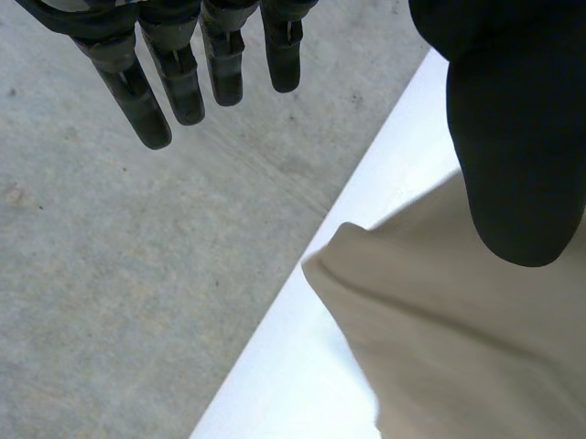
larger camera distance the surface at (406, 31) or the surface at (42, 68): The surface at (406, 31)
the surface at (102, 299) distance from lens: 534 millimetres
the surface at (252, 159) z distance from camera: 609 millimetres
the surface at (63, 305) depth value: 517 millimetres
